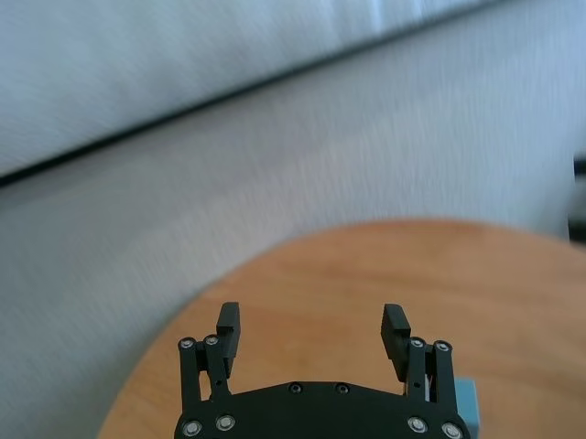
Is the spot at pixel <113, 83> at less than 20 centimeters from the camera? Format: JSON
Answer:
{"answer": false}
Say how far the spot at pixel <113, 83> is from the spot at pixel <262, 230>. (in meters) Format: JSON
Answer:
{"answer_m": 0.284}
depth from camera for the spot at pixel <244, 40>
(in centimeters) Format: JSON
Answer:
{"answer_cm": 42.2}
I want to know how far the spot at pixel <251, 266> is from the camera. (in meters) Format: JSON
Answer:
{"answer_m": 0.545}
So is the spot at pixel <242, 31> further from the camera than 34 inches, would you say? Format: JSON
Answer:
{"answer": false}
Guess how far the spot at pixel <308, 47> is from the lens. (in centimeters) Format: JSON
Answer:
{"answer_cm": 47.5}
